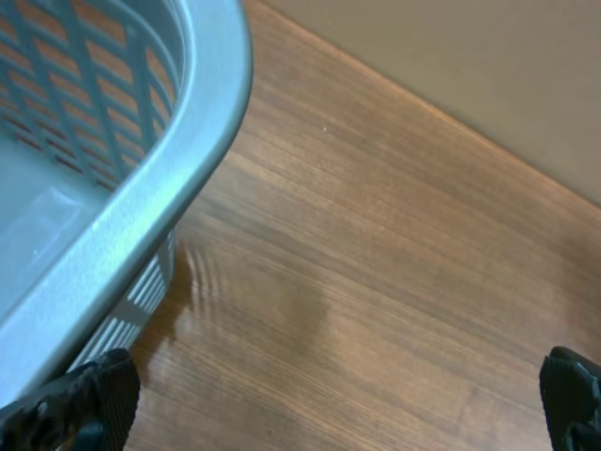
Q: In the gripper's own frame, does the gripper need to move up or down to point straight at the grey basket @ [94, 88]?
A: Up.
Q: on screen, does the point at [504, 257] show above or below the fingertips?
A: Above.
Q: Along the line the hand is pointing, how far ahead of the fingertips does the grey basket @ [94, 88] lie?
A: 15.7 cm.
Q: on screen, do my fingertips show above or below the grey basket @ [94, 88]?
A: Below.
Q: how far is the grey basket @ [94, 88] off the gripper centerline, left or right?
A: Left by 13.4 cm.
